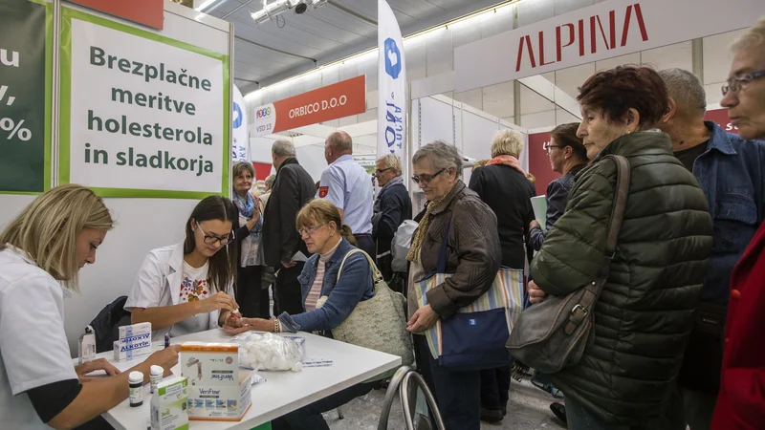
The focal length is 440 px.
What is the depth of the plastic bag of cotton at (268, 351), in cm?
140.7
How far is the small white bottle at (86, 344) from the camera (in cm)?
143.9
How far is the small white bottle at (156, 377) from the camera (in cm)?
110.5
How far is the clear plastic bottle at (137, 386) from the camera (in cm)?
114.0
